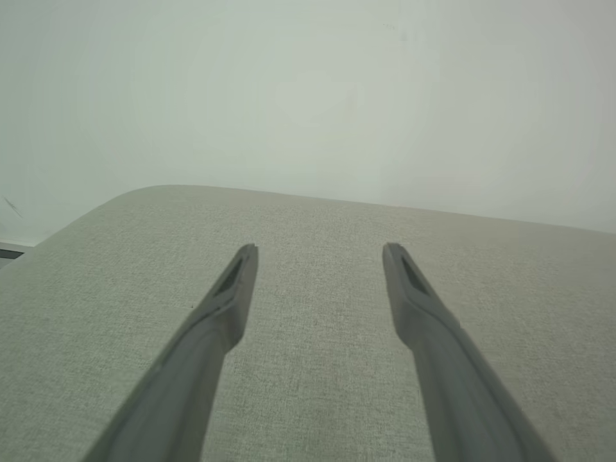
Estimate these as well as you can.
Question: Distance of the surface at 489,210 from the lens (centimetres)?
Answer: 65.3cm

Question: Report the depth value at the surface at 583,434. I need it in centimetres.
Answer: 18.4cm

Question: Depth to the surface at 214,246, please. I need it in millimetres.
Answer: 339mm

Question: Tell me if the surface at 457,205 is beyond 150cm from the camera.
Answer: Nope

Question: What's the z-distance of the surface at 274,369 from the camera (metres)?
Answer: 0.215m

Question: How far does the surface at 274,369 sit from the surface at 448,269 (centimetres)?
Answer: 20.9cm

